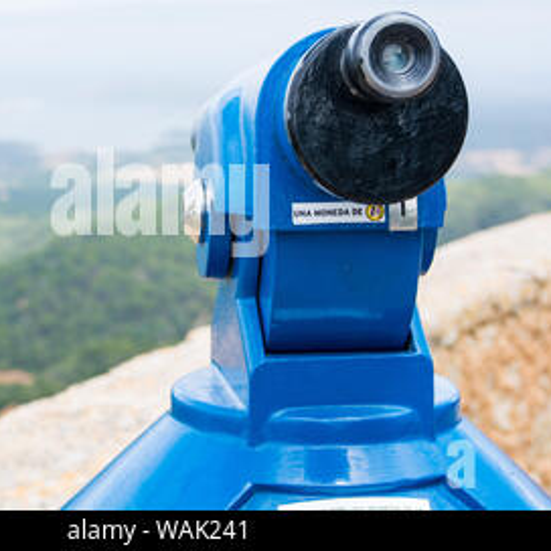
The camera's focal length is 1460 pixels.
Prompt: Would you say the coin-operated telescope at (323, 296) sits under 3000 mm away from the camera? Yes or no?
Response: Yes

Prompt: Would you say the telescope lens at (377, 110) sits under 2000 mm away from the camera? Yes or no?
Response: Yes

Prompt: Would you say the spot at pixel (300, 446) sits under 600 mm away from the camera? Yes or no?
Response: No

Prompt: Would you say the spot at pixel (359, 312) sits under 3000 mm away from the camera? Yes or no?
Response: Yes

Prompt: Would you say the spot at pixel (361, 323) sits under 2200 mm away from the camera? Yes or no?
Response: Yes

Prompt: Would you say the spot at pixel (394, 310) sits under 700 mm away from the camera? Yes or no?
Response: No

